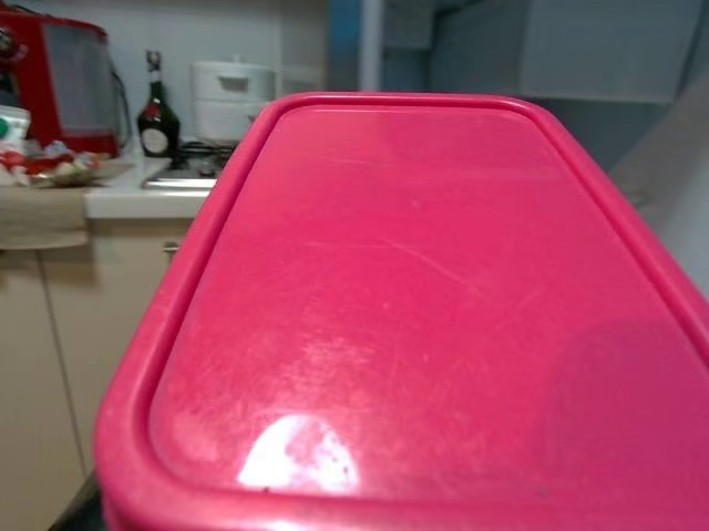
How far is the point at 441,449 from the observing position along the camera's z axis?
5.2 cm

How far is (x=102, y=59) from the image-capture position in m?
0.98

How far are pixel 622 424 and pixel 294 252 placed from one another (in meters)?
0.05

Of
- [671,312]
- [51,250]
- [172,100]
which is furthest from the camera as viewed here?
[172,100]

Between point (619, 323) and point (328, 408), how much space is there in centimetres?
4.9

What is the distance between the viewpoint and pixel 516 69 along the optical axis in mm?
403

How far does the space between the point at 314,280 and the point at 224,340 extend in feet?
0.05

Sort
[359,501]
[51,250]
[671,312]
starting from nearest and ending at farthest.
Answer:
1. [359,501]
2. [671,312]
3. [51,250]

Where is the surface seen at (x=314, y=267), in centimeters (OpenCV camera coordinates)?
(-0.6, 0.0, 6.9)

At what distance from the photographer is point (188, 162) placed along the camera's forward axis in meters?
0.96

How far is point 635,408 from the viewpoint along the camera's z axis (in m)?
0.06

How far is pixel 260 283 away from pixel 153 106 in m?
1.08

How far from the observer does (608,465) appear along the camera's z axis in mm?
52

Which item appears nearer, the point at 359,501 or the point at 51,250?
the point at 359,501

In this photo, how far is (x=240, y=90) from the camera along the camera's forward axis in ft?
3.01

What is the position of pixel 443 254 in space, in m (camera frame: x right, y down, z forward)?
(0.014, -0.002, 0.072)

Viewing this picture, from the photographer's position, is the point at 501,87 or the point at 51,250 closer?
the point at 501,87

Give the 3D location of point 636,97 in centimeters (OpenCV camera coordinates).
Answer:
(27.0, -16.2, 42.9)

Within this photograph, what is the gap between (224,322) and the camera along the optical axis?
65mm

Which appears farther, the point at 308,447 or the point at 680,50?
the point at 680,50

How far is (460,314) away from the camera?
7.0cm

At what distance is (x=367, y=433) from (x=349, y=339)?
1.5 cm

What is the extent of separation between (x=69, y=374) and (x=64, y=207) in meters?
0.28
